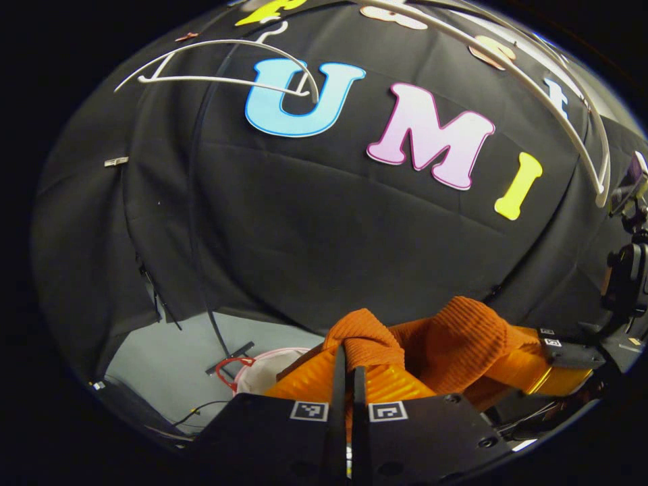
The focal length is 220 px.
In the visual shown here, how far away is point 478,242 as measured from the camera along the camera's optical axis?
64.0cm

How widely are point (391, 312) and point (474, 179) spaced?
67.1 centimetres

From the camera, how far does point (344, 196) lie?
0.611 metres

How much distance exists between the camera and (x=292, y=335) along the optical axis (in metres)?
0.997

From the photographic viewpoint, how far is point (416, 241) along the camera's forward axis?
2.167 feet

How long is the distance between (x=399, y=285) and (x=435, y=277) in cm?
14.4

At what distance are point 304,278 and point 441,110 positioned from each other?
0.790 meters

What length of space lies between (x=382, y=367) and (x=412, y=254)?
648mm

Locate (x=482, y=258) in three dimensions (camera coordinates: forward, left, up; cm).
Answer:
(67.1, -60.8, -6.5)

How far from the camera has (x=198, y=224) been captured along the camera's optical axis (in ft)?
2.404

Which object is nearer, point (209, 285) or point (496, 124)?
point (496, 124)

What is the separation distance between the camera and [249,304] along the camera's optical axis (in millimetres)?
943

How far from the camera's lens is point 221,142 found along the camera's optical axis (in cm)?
55.2

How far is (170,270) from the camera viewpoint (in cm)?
80.4

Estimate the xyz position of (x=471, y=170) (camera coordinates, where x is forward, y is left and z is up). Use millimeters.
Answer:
(521, -449, 264)

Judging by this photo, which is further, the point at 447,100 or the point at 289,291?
the point at 289,291

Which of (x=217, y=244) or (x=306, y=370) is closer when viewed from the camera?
(x=306, y=370)
